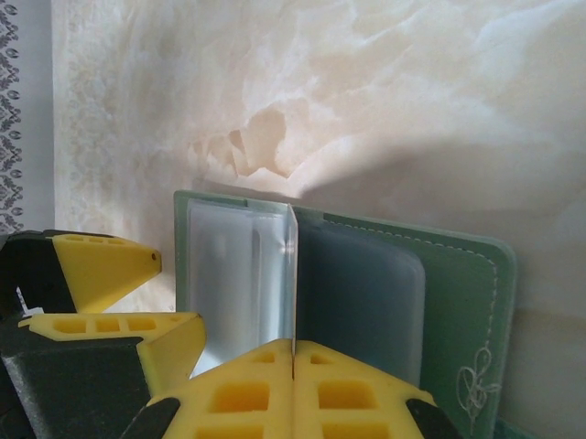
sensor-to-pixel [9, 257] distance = 193 millimeters.
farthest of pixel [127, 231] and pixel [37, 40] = Pixel [37, 40].
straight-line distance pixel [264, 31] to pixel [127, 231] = 203 millimeters.
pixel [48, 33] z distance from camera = 551 millimeters.
